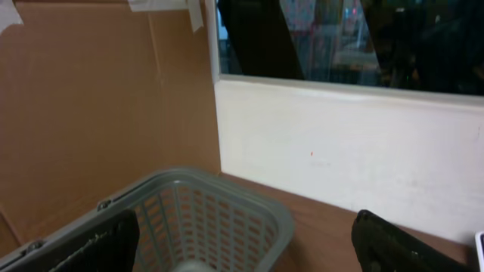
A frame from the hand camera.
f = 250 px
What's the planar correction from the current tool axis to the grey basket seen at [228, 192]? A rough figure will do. Left: 29 millimetres, then down: 214 millimetres
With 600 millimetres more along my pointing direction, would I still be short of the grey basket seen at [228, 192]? No
